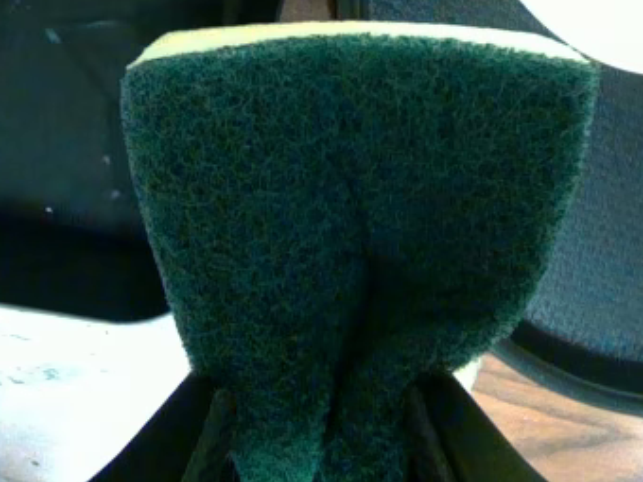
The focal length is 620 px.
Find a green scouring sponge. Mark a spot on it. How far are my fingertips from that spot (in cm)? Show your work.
Where the fingertips would meet: at (310, 375), depth ≈ 9.5 cm
Green scouring sponge: at (356, 148), depth ≈ 7.6 cm
Ahead = object depth - fingertip depth = 7.6 - 9.5 = -1.9 cm
Right of the fingertips ≈ 0.6 cm
Down from the fingertips ≈ -3.5 cm
Straight-line distance = sqrt(ahead^2 + right^2 + down^2) = sqrt((-1.9)^2 + 0.6^2 + (-3.5)^2) = 4.0 cm
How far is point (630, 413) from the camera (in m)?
0.263
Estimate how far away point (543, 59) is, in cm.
7.2
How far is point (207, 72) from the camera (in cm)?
7.1
